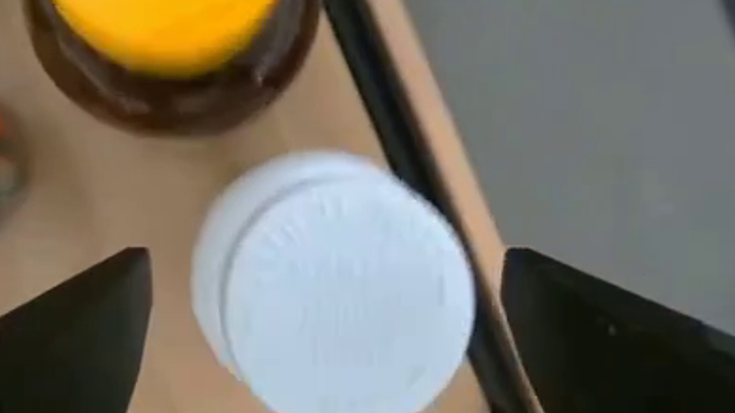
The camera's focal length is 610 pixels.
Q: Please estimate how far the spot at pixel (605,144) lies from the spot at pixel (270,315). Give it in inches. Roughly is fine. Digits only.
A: 48
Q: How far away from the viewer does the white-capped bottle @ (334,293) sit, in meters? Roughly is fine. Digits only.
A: 0.12
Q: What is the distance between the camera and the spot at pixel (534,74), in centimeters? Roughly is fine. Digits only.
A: 120
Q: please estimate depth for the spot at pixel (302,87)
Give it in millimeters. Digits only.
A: 249
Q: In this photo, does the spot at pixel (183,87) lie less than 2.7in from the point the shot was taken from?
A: No.
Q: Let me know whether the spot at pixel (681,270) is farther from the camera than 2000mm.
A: No.
